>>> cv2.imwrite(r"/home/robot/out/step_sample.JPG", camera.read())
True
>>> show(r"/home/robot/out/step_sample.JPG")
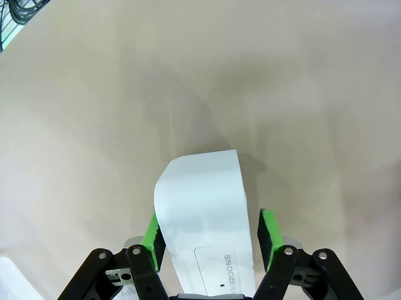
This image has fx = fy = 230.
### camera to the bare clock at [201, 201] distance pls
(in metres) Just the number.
0.109

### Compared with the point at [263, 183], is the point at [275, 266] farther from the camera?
no

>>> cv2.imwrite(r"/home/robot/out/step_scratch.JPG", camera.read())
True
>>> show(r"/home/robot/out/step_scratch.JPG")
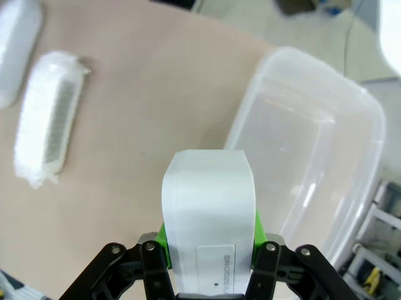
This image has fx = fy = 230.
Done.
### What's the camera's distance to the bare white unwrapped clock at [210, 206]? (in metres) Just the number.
0.101

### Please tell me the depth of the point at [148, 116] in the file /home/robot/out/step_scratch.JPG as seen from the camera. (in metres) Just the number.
0.311

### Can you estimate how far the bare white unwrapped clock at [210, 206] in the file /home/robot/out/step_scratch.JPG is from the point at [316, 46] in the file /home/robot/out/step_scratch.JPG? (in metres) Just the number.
1.546

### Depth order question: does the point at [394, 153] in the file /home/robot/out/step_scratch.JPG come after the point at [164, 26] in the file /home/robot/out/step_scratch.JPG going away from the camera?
yes

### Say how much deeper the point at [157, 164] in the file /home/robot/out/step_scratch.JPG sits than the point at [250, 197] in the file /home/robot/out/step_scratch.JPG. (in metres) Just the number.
0.223

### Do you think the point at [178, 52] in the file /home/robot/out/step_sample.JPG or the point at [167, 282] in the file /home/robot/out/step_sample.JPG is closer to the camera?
point at [178, 52] in the file /home/robot/out/step_sample.JPG

